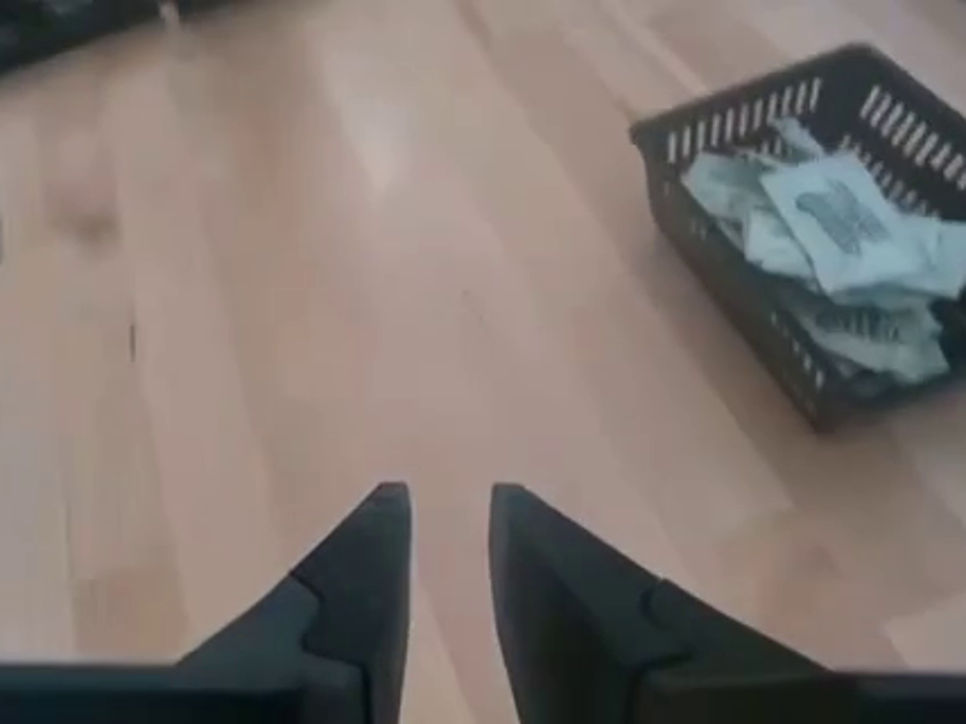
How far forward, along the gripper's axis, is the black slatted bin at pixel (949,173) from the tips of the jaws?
Still 21.3 cm.
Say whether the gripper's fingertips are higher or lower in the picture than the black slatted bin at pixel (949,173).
The gripper's fingertips are lower in the picture.
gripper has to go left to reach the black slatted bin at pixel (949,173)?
no
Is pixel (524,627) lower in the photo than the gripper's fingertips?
Yes.
